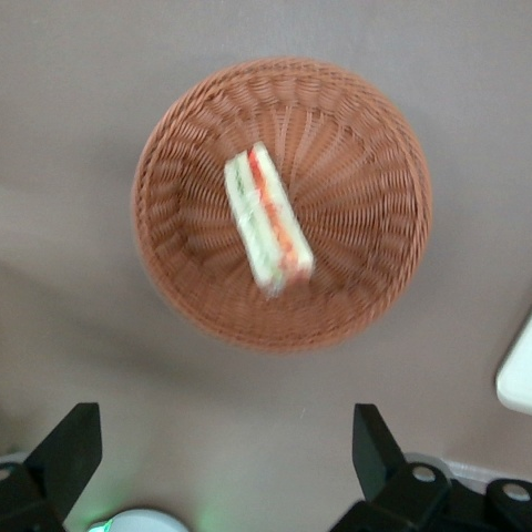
Horizontal alignment with the basket at (344, 149) requires moving which way, left or right?
right
What advance is still needed to bring the fingertips level with the basket at (344, 149)? In mm, please.
approx. 300 millimeters
In the wrist-mounted camera's picture, how far above or below the tool's aim does the basket at (344, 149) appear? In mm, please.
up by 130 millimeters
